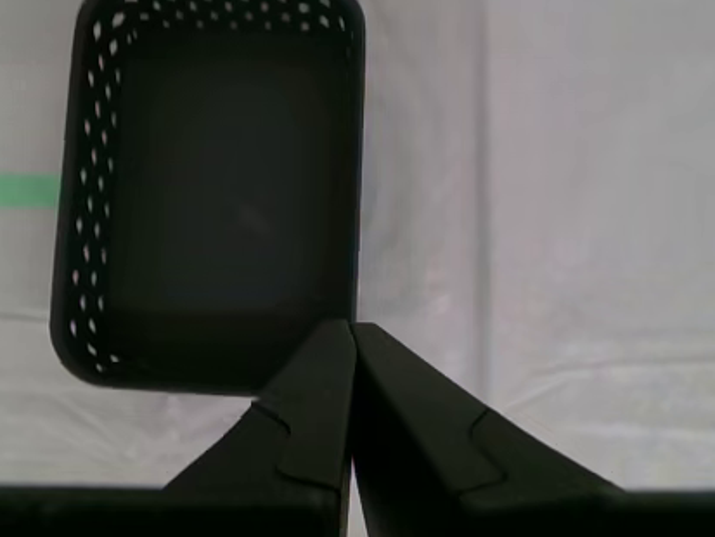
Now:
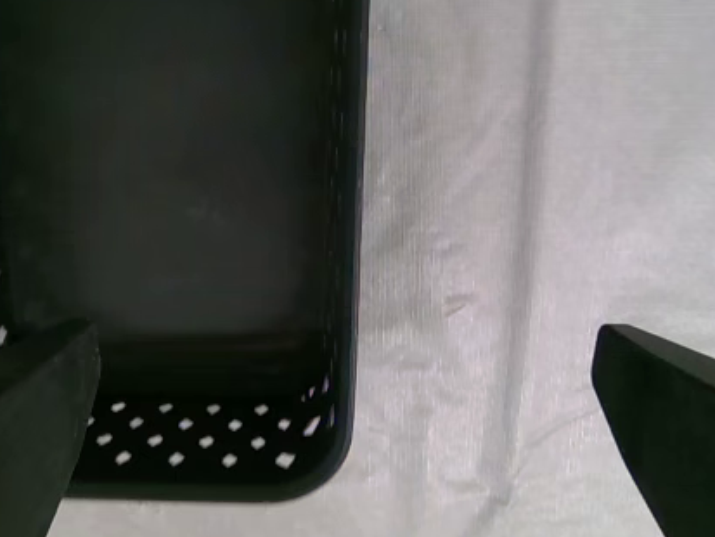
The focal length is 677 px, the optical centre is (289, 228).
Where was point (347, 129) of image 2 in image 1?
[351, 127]
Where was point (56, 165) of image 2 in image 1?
[158, 184]
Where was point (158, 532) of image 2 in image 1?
hidden
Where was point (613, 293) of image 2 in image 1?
[550, 292]
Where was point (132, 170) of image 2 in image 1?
[209, 188]
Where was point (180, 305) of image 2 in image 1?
[234, 287]
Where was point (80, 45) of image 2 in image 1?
[184, 108]
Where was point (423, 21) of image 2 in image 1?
[404, 95]
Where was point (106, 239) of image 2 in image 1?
[186, 237]
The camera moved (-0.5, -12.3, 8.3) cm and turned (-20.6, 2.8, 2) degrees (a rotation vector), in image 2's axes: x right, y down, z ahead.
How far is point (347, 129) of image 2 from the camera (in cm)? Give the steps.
In image 1: (351, 127)
Lens distortion: small
Corrected for the turn = (351, 127) rotated by (20.6, -2.8, -2) degrees = (315, -150)
Shift in y = -150 - 129 = -279 px
Pixels from centre = -150 - 228 = -378 px
Depth = (focal length · move down - pixels from centre · move ahead) / shift = (677 · (-12.3) - (-378) · 8.3) / (-279) = (-8327.1 - (-3137.4)) / (-279) = -5189.7 / (-279) = 18.6 cm
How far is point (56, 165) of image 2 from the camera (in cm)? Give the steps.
In image 1: (158, 184)
Lens distortion: small
Corrected for the turn = (158, 184) rotated by (20.6, -2.8, -2) degrees = (103, -74)
Shift in y = -74 - 165 = -239 px
Pixels from centre = -74 - 228 = -302 px
Depth = (focal length · move down - pixels from centre · move ahead) / shift = (677 · (-12.3) - (-302) · 8.3) / (-239) = (-8327.1 - (-2506.6)) / (-239) = -5820.5 / (-239) = 24.4 cm
